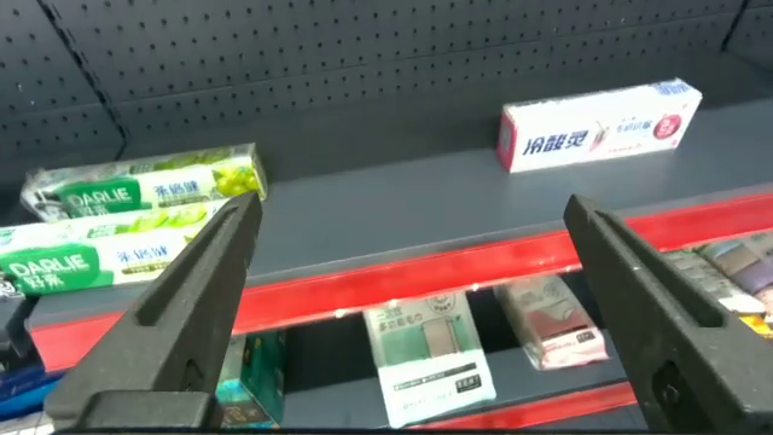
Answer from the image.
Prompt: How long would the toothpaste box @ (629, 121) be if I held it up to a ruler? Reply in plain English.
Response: The maximum extent of the toothpaste box @ (629, 121) is roughly 7.4 inches.

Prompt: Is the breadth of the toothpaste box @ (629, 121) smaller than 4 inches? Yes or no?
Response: yes

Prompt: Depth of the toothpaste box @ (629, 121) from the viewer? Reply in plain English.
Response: Looking through the camera, the toothpaste box @ (629, 121) is about 15.1 inches away.

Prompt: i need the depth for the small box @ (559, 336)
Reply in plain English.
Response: The z-distance from the camera to the small box @ (559, 336) is 26.6 inches.

